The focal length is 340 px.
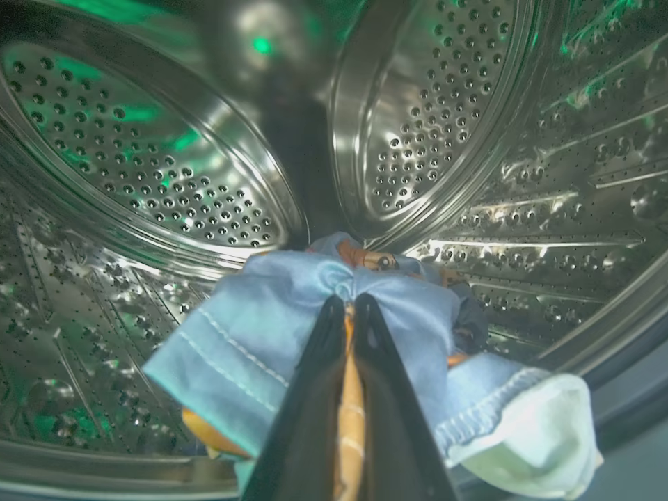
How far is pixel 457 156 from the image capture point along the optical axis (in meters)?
0.334

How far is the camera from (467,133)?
323 millimetres

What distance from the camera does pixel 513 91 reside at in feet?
0.932

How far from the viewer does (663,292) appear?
0.405ft

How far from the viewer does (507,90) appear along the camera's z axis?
11.34 inches
